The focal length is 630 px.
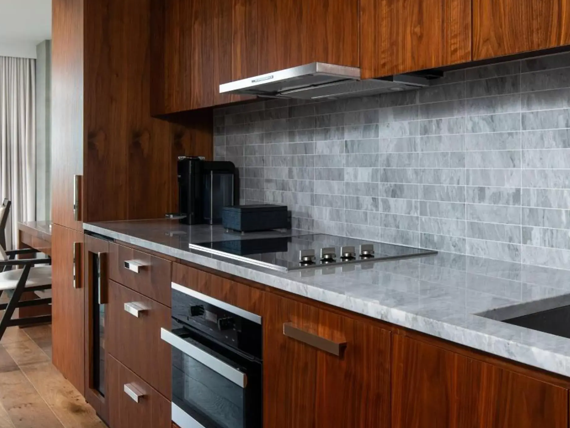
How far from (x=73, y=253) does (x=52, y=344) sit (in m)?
1.07

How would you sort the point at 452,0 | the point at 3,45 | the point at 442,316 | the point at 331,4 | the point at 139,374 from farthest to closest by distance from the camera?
the point at 3,45, the point at 139,374, the point at 331,4, the point at 452,0, the point at 442,316

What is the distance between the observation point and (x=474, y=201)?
6.38 feet

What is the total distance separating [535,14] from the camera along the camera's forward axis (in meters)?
1.32

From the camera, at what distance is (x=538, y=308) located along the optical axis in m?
1.34

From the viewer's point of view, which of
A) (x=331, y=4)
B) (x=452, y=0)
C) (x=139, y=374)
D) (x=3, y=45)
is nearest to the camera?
(x=452, y=0)

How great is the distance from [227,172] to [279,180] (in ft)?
1.18

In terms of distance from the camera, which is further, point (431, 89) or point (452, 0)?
point (431, 89)

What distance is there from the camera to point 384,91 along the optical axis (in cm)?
222

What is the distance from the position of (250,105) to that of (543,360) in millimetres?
2425

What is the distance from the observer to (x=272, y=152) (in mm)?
3001

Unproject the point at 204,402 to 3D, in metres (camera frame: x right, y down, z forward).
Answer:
(-0.25, 0.60, 2.08)

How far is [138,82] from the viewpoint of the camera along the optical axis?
3.34 metres

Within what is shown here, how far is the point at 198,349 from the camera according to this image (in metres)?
2.06

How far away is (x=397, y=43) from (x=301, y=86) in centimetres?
58

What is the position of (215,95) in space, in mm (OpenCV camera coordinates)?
(-296, -512, 2756)

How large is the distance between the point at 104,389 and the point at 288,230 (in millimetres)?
1167

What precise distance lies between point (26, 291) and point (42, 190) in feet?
12.6

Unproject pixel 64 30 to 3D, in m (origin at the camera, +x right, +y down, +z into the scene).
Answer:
(-1.17, -0.98, 3.46)

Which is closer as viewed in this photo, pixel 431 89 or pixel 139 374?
pixel 431 89

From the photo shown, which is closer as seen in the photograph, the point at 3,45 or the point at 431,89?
the point at 431,89

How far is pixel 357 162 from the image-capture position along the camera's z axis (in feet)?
8.06

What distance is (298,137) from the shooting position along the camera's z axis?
2.81 metres
